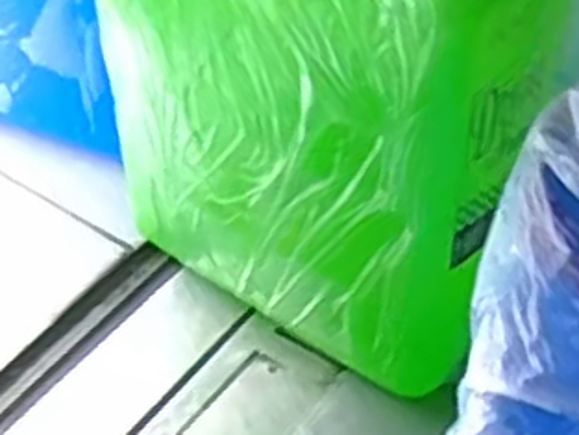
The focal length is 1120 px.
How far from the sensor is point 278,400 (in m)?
0.88

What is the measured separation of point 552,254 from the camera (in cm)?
42.9

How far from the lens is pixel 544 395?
1.458 feet

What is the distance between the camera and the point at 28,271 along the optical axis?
0.98m

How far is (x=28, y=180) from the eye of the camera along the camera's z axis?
104.6cm

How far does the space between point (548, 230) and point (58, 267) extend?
0.63 metres

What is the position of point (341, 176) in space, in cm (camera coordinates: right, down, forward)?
(3.4, -2.7, 73.0)

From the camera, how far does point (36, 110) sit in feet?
3.35

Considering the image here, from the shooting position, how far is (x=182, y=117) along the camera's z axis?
31.43 inches

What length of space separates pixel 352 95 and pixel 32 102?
0.43 meters

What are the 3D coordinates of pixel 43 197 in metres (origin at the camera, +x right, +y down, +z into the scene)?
(-0.225, -0.019, 1.032)

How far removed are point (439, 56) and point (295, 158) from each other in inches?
5.59

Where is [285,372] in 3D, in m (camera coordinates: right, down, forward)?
(-0.003, 0.123, 0.898)

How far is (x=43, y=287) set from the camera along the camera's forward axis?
0.97m

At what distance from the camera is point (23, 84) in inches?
39.43

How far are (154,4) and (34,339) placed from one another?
1.082ft
